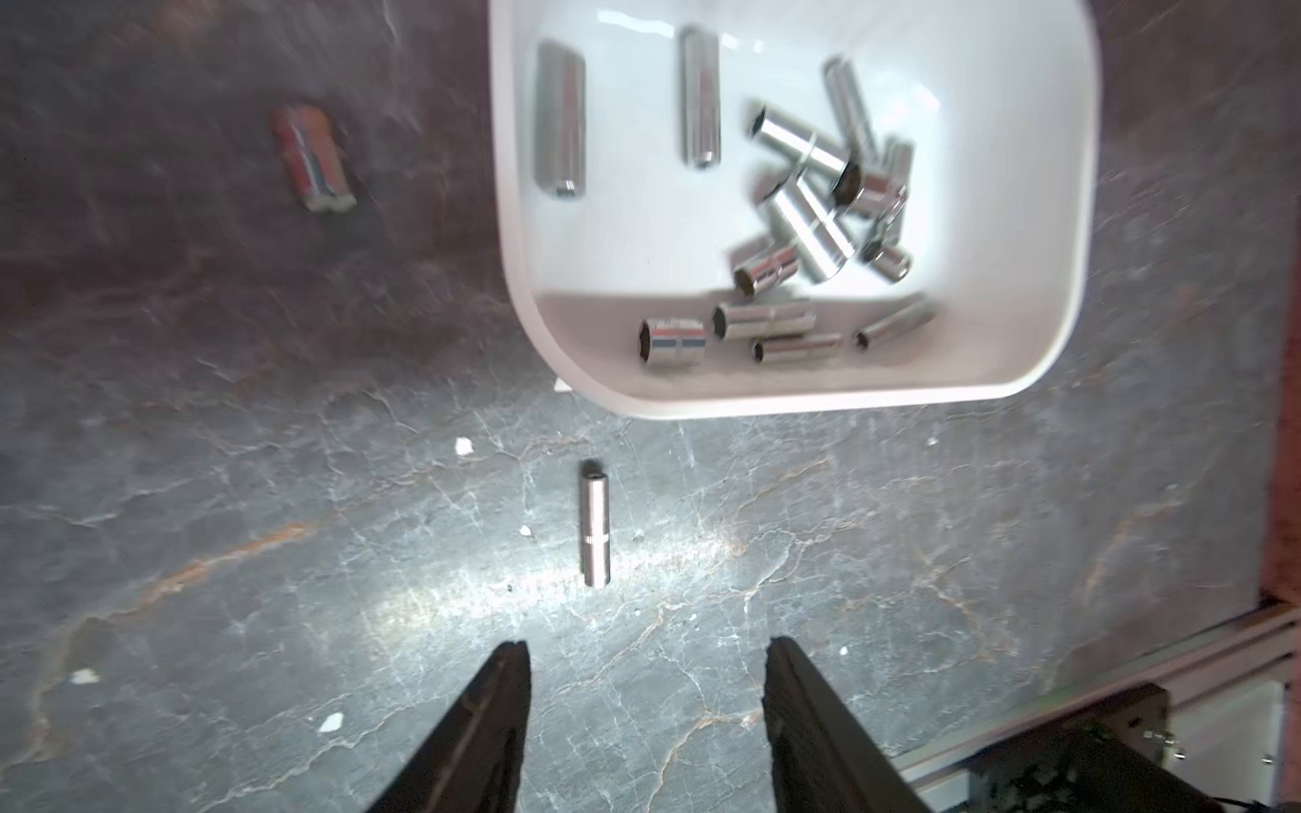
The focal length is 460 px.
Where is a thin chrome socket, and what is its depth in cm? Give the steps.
Pixel: (562, 69)
Endpoints: (560, 196), (561, 45)
Apparent size = √((561 - 560)² + (196 - 45)²) = 151 px
Actual size ≈ 5.9 cm
Depth = focal length · actual size / apparent size = 460 · 5.9 / 151 = 18.0 cm
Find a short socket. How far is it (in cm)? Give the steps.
Pixel: (774, 263)
Endpoints: (736, 286), (797, 253)
Apparent size = √((797 - 736)² + (286 - 253)²) = 69 px
Actual size ≈ 3.1 cm
Depth = focal length · actual size / apparent size = 460 · 3.1 / 69 = 20.7 cm
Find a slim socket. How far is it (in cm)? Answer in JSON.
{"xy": [738, 320], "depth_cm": 20.4}
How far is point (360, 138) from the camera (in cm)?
16.9
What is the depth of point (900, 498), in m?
0.267
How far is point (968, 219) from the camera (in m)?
0.238
